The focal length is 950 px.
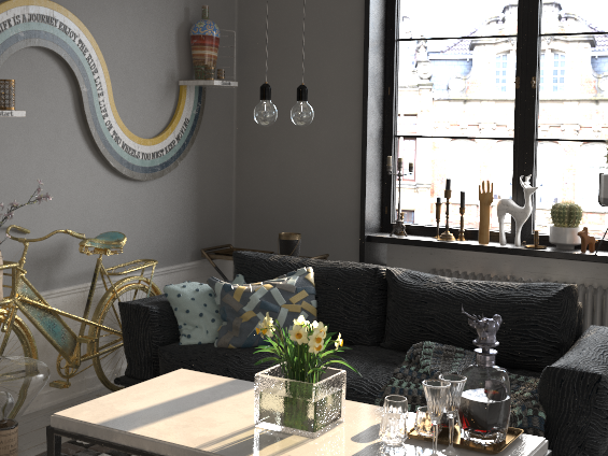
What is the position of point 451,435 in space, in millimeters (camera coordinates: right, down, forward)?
(436, 613, 2884)

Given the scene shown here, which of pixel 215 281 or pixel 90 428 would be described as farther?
pixel 215 281

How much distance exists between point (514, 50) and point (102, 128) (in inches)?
1313

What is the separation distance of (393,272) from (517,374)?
83 cm

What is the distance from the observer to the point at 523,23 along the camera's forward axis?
5410 millimetres

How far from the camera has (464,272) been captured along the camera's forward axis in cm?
574

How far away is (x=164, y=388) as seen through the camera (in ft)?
11.4

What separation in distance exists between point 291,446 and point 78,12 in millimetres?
2891

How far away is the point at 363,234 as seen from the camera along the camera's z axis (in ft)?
18.9

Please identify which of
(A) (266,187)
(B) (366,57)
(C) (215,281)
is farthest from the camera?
(A) (266,187)

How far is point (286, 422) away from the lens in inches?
118

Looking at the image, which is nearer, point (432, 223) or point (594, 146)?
point (594, 146)

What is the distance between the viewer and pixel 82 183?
5003 millimetres

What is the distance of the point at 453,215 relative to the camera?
3838 centimetres

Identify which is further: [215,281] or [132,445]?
[215,281]

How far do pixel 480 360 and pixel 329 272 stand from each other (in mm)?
1815

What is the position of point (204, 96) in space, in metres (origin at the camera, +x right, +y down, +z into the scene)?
(-0.61, -0.82, 5.84)

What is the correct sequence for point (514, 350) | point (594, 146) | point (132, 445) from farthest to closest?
point (594, 146)
point (514, 350)
point (132, 445)

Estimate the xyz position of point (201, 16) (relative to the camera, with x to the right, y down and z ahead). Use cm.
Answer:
(-62, -127, 566)

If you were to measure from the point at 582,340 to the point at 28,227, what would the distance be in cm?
266

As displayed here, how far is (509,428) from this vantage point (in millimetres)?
3087

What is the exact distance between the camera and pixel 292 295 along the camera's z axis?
460cm

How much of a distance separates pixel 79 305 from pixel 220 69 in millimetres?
1623
